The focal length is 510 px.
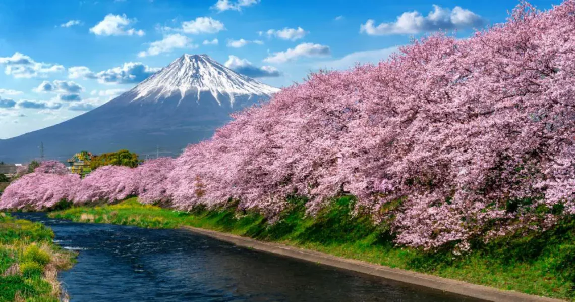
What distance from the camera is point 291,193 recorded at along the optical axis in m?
39.4

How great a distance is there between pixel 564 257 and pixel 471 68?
1034 cm

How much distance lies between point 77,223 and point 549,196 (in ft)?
183

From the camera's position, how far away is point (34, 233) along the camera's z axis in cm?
3994

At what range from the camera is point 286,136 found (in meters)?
39.5

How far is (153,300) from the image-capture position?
21.2 metres

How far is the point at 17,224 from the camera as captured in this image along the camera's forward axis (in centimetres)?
4706

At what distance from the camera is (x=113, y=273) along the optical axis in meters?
27.6

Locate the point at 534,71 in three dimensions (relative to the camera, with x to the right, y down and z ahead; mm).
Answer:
(10300, -3307, 21297)

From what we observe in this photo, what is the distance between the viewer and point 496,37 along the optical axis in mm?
24531

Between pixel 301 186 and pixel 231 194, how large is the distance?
39.4 feet

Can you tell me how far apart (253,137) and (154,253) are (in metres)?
12.6

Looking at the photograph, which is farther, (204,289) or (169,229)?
(169,229)

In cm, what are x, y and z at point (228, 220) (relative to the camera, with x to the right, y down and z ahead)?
(-570, 672, 4959)

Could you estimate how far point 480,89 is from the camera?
22828mm

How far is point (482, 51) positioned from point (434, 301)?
41.2 feet

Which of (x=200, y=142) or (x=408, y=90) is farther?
(x=200, y=142)

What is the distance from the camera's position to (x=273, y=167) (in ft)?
121

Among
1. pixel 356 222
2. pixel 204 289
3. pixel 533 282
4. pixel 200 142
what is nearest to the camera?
pixel 533 282

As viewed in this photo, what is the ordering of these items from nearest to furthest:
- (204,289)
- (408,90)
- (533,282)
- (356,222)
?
(533,282) < (204,289) < (408,90) < (356,222)

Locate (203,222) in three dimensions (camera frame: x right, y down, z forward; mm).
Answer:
(-8883, 7557, 53781)

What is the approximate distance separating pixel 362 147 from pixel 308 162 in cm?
609
